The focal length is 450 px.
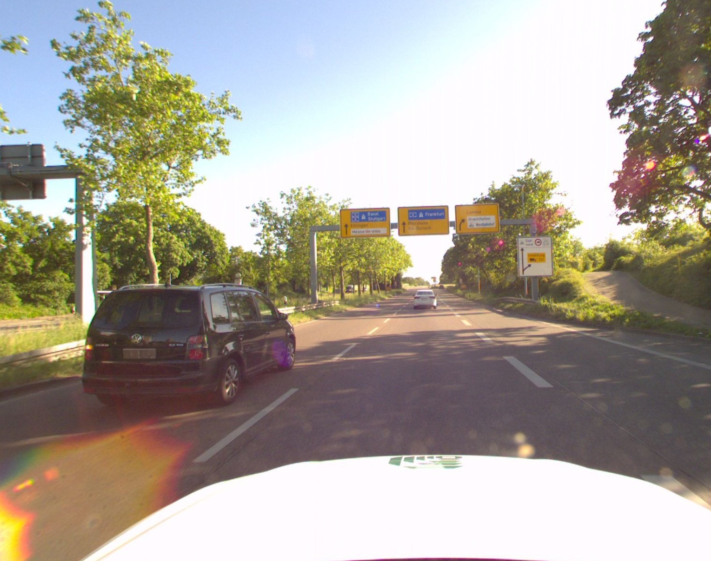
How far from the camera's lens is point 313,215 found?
3996cm

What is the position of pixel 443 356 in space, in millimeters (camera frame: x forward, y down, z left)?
(10245, 1744, -2096)

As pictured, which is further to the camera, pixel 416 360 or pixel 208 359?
pixel 416 360

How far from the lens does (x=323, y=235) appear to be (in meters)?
39.2

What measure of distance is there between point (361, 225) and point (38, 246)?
112 feet

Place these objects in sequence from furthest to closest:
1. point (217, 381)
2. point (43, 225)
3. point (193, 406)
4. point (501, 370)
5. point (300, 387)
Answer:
point (43, 225)
point (501, 370)
point (300, 387)
point (217, 381)
point (193, 406)

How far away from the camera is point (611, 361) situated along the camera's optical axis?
8.73 metres

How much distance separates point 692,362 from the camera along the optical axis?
8.21 meters

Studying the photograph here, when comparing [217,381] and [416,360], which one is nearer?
[217,381]

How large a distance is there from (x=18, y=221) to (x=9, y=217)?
8.67 ft

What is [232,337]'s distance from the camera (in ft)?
21.7

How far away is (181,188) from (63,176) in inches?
148

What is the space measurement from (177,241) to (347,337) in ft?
163

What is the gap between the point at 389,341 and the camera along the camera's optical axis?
13728mm

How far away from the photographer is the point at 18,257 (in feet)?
149

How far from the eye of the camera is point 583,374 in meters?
7.50

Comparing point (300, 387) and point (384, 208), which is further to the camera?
point (384, 208)

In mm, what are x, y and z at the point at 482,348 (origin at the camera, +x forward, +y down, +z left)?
(11258, 1734, -3337)

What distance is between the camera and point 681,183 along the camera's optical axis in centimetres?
1557

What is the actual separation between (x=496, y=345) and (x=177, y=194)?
46.0 ft

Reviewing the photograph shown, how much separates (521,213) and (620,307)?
2143 centimetres

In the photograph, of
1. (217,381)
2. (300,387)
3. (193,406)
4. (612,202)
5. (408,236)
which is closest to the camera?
(193,406)

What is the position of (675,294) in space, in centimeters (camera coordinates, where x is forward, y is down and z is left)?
(1806, 62, -1417)
